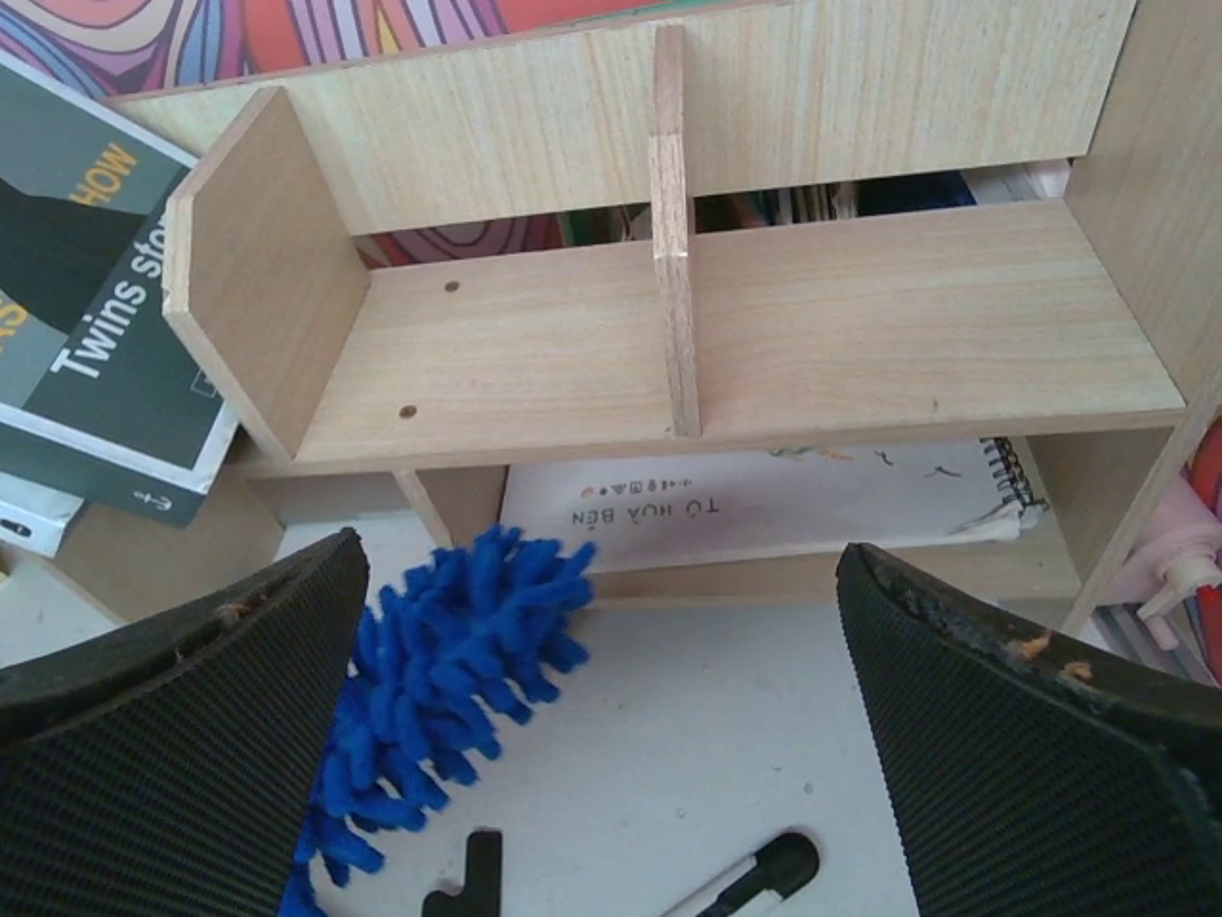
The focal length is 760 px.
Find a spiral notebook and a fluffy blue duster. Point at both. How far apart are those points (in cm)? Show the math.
Spiral notebook: pixel (676, 511), depth ~ 42.7 cm
Fluffy blue duster: pixel (409, 705), depth ~ 23.1 cm
Difference across the image ~ 11.0 cm
Depth difference = 42.7 - 23.1 = 19.6 cm
Distance = sqrt(difference across the image**2 + depth difference**2) = sqrt(11.0**2 + 19.6**2) = 22.5 cm
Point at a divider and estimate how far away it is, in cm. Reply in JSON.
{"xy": [264, 272], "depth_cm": 32.7}
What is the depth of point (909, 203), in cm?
44.0
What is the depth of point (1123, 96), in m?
0.31
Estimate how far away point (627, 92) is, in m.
0.34
